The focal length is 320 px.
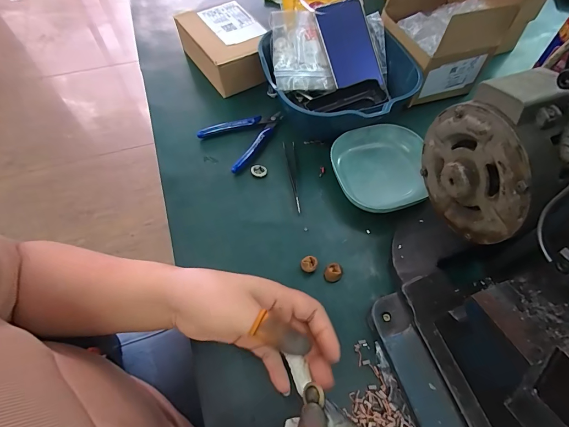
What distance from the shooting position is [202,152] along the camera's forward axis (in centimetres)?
46.4

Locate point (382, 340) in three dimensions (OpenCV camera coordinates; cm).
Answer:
(9.8, 12.6, 30.9)

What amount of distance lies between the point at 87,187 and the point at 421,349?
1444 mm

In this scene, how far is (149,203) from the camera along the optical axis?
129.9cm

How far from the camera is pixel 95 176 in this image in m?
1.398

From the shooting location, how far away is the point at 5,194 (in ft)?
4.425

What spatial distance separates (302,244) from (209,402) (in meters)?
0.186

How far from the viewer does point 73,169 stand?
1.417 meters

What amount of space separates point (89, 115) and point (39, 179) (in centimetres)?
58.6

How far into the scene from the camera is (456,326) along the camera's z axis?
10.28 inches

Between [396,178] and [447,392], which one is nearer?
[447,392]

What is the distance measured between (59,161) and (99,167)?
7.24 inches

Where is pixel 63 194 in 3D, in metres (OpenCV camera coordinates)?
(-0.880, -0.073, 1.360)

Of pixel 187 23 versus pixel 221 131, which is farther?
pixel 187 23

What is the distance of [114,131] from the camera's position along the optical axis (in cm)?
152.0

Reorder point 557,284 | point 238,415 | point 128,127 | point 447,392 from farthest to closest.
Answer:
1. point 128,127
2. point 238,415
3. point 447,392
4. point 557,284

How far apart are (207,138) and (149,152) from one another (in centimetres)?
108.6

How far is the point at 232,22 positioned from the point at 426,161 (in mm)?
393

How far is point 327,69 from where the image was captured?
477 mm

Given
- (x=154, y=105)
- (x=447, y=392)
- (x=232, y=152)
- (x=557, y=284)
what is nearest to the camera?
(x=557, y=284)

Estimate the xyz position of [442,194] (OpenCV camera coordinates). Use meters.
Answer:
(0.166, -0.020, 0.325)

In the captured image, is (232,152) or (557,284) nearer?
(557,284)

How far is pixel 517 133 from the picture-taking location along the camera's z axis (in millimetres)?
229
